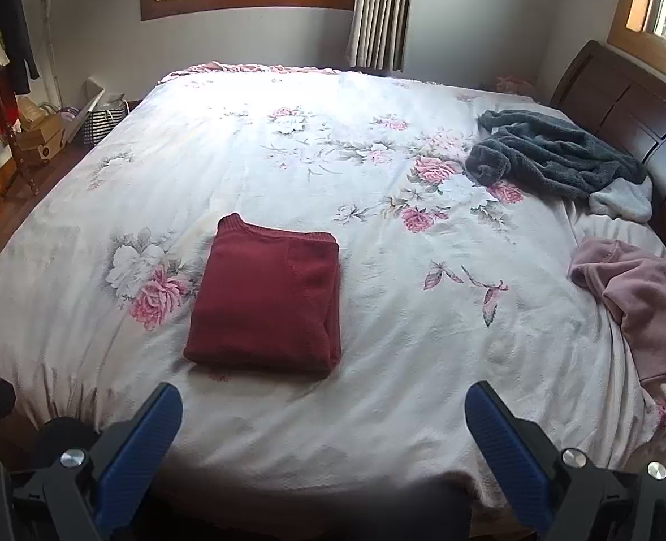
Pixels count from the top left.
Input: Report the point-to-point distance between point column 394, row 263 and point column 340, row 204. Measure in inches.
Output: 9.1
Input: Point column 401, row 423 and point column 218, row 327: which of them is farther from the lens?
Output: point column 218, row 327
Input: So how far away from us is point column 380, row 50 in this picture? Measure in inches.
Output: 68.6
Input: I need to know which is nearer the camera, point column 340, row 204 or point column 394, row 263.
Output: point column 394, row 263
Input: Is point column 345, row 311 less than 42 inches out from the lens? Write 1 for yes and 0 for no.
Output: 1
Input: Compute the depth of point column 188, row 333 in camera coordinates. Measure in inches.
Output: 23.3
